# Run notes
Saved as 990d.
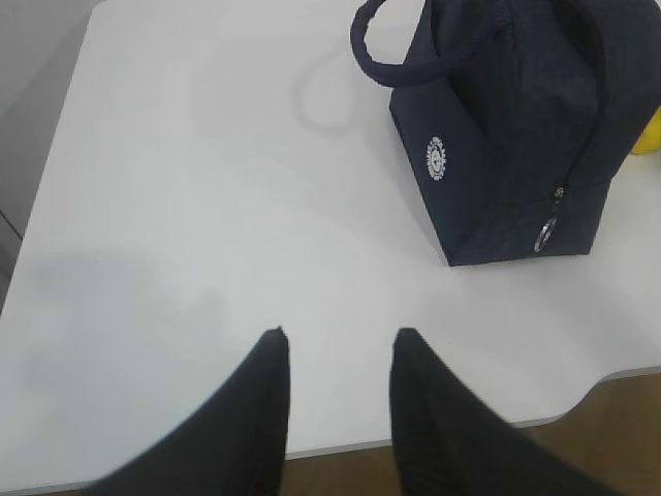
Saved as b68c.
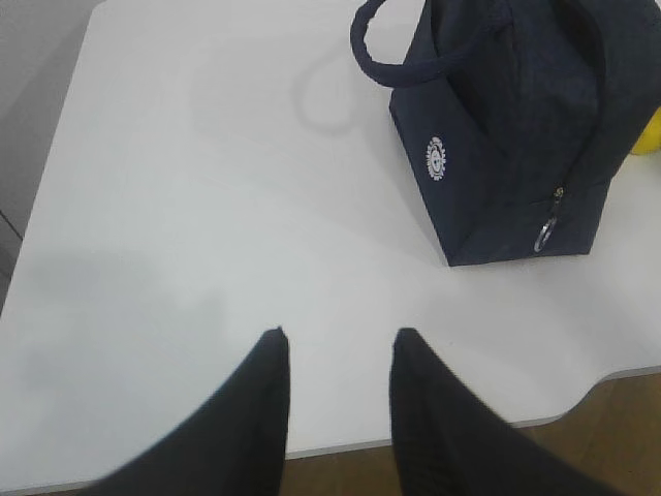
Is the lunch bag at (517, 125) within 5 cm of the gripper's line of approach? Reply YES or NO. NO
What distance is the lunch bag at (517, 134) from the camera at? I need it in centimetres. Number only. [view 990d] 33
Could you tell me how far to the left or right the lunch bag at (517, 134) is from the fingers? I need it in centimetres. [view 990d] right by 12
